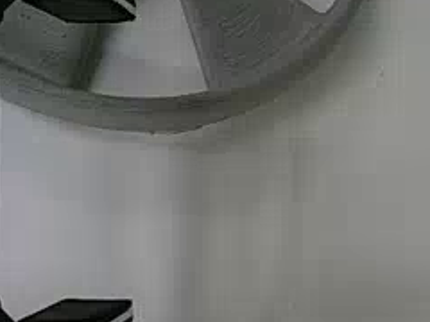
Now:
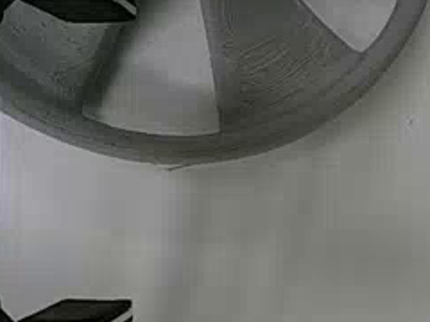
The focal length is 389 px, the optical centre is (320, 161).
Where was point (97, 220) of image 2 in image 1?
[98, 207]
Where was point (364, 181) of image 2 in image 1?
[351, 135]
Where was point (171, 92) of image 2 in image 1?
[156, 72]
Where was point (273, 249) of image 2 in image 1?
[276, 212]
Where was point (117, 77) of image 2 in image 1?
[102, 65]
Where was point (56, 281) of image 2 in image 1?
[62, 277]
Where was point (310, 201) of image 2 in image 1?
[304, 160]
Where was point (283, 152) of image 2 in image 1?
[271, 118]
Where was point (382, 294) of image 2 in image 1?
[390, 242]
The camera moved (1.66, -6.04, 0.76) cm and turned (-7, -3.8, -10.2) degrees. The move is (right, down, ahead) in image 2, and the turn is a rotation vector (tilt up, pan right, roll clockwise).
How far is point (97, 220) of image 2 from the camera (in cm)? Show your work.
In image 1: (98, 207)
Lens distortion: small
With the camera's turn undone = (98, 207) rotated by (7, 3.8, 10.2) degrees = (131, 122)
Parallax in y = 122 − 220 = -98 px
Pixels from centre = 122 − 161 = -39 px
Depth = (focal length × move down − pixels from centre × move ahead) ÷ parallax = (389 × (-6.04) − (-39) × 0.76) ÷ (-98) = (-2349.56 − (-29.64)) ÷ (-98) = -2319.92 ÷ (-98) = 23.7 cm
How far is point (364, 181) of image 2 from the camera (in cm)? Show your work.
In image 1: (351, 135)
Lens distortion: small
With the camera's turn undone = (351, 135) rotated by (7, 3.8, 10.2) degrees = (386, 95)
Parallax in y = 95 − 181 = -86 px
Pixels from centre = 95 − 161 = -66 px
Depth = (focal length × move down − pixels from centre × move ahead) ÷ parallax = (389 × (-6.04) − (-66) × 0.76) ÷ (-86) = (-2349.56 − (-50.16)) ÷ (-86) = -2299.4 ÷ (-86) = 26.7 cm
